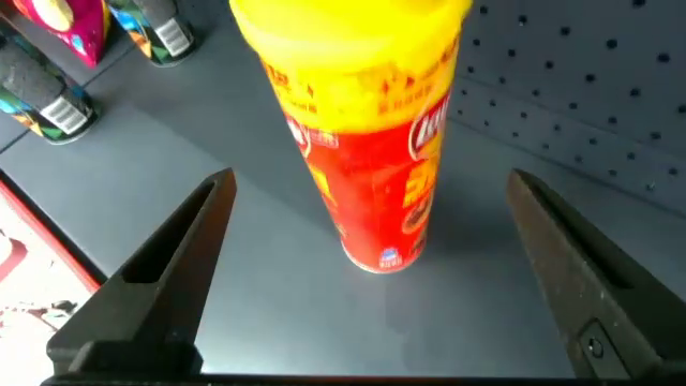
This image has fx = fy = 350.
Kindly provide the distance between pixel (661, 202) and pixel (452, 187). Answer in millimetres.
152 mm.
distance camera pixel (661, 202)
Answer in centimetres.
26.3 cm.
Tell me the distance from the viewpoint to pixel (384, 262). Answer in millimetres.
249 mm.
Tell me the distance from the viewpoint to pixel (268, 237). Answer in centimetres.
31.1 cm.
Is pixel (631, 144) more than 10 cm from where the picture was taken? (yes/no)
Yes.
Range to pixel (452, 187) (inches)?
11.8 in.
